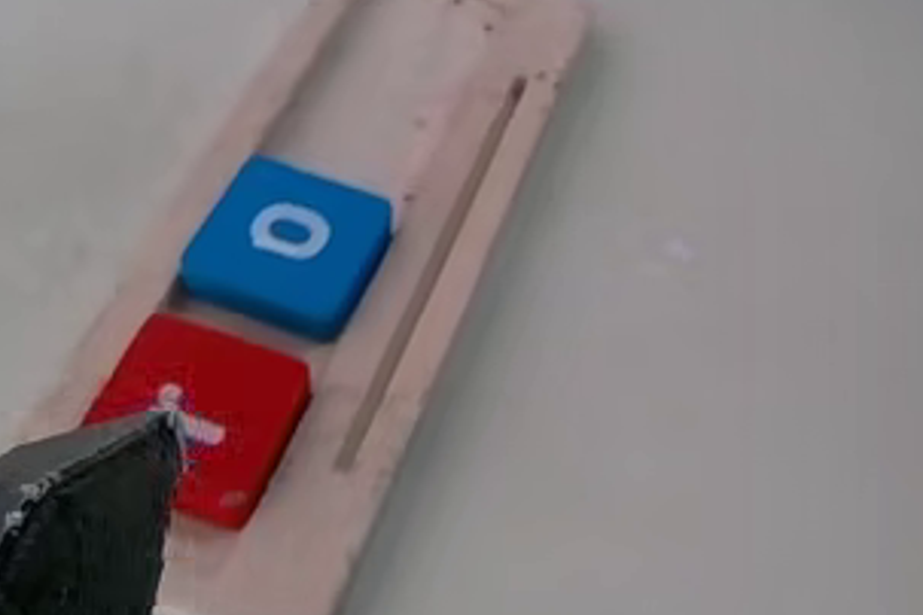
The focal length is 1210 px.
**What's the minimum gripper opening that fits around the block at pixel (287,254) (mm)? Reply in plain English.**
A grasp on the block at pixel (287,254) requires a jaw opening of about 33 millimeters.

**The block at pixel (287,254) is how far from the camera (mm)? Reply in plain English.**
The distance from the camera to the block at pixel (287,254) is 226 millimeters.

